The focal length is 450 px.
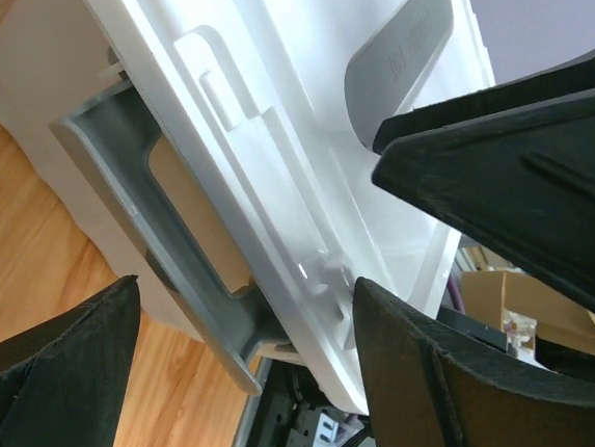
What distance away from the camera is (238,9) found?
0.117 metres

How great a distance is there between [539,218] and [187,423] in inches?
9.64

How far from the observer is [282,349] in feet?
0.532

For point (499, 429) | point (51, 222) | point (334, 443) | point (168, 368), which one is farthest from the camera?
point (334, 443)

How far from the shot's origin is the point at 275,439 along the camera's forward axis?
33.7 centimetres

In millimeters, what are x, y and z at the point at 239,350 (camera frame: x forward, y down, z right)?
(145, 42, -19)

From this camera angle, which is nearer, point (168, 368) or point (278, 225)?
point (278, 225)

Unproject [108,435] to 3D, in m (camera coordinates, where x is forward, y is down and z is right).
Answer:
(0.109, 0.054, -0.049)

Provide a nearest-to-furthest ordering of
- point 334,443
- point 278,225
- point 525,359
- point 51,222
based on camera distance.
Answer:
point 278,225 → point 51,222 → point 334,443 → point 525,359

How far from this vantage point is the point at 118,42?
98mm

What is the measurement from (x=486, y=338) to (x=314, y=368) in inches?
7.28

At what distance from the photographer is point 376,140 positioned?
0.170 meters

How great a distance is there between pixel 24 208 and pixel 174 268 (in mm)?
134

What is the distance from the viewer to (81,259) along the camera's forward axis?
0.232 m

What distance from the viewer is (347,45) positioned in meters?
0.163

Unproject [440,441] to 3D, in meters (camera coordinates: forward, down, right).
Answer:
(0.084, 0.040, 0.026)

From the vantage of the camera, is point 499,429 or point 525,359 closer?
point 499,429

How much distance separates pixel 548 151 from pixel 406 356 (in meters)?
0.059

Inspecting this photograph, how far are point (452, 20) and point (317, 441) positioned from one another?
334mm

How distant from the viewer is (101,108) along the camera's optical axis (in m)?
0.107

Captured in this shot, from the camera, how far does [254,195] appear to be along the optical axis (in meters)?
0.119

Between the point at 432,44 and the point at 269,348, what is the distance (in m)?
0.175

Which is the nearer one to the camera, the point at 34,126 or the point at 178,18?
the point at 178,18
